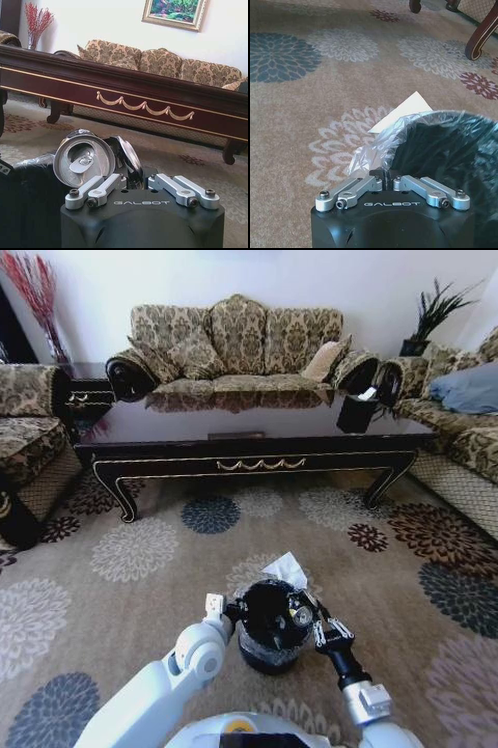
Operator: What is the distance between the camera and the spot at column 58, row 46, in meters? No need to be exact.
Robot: 3.00 m.
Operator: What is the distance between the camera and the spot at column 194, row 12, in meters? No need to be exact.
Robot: 2.70 m.
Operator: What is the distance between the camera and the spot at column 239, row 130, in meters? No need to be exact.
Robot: 0.90 m.
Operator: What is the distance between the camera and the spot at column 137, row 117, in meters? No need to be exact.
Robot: 0.95 m.
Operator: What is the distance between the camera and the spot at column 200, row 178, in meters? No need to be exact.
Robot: 1.19 m.
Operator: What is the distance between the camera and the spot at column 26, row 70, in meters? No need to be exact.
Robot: 0.97 m.
